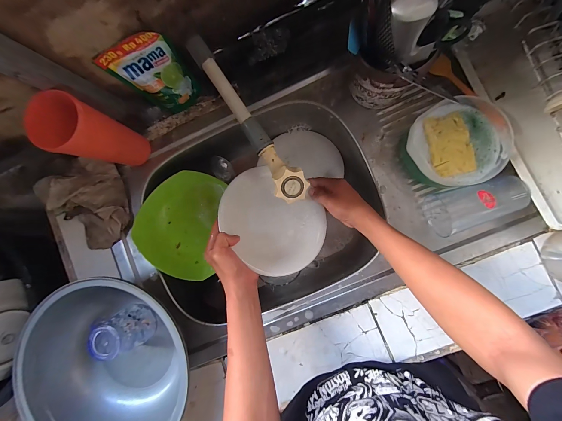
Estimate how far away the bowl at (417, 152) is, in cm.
44.9
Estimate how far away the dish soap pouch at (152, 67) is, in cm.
46.5
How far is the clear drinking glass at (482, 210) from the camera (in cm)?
43.2
